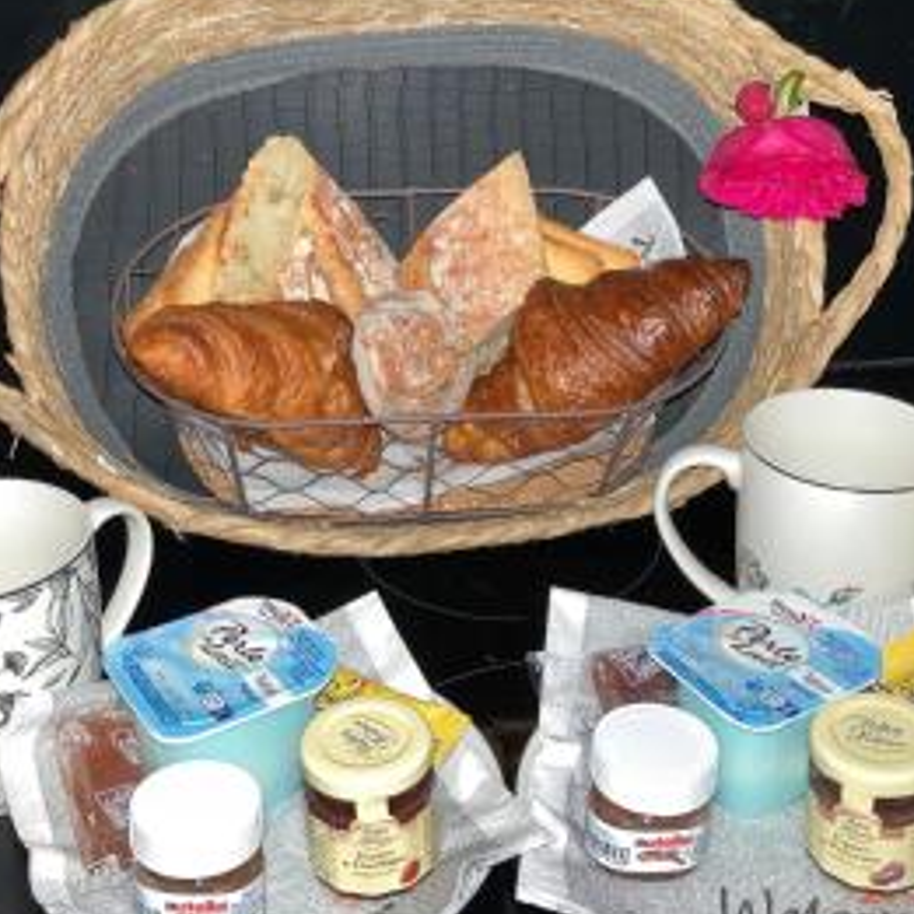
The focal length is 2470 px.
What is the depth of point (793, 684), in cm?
85.1
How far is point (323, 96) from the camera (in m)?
1.112
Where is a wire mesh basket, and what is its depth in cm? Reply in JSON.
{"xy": [400, 439], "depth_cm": 102.8}
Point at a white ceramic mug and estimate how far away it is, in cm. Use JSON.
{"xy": [5, 604], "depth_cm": 85.6}
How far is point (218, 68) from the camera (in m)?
1.080
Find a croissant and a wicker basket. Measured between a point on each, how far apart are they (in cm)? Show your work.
Croissant: at (597, 351), depth ~ 98.9 cm
Wicker basket: at (369, 12), depth ~ 107.9 cm
Offset in the image plane ~ 17.5 cm
Depth offset = 107.9 - 98.9 = 9.0 cm
Straight-line distance = sqrt(offset in the image plane**2 + depth offset**2) = sqrt(17.5**2 + 9.0**2) = 19.7 cm
